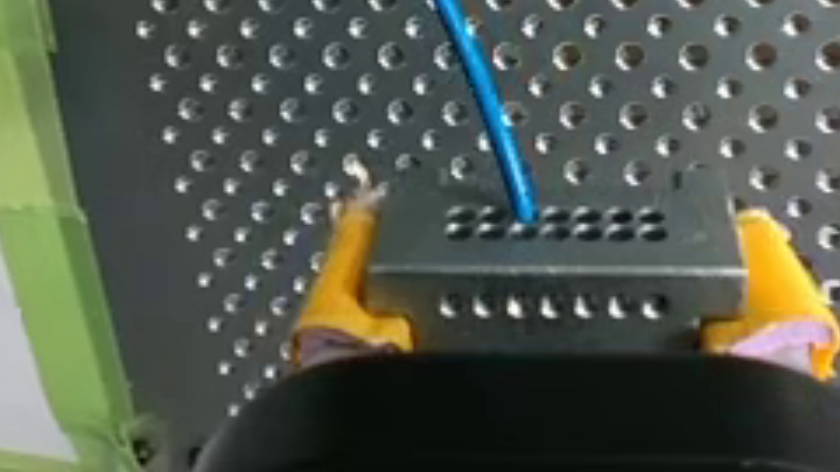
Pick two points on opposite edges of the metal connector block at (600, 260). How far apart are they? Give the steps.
True span ≈ 3.9 cm
Edge pixels: (372, 260), (740, 260)
Span in pixels = 740 - 372 = 368 px
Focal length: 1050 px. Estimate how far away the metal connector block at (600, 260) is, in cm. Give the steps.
Depth = focal length · true span / span in pixels = 1050 · 3.9 / 368 = 11.1 cm
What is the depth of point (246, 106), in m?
0.375
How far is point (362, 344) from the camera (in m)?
0.111
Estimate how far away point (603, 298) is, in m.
0.111
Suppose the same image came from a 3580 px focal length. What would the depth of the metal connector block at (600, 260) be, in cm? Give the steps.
Depth = focal length · true span / span in pixels = 3580 · 3.9 / 368 = 37.9 cm
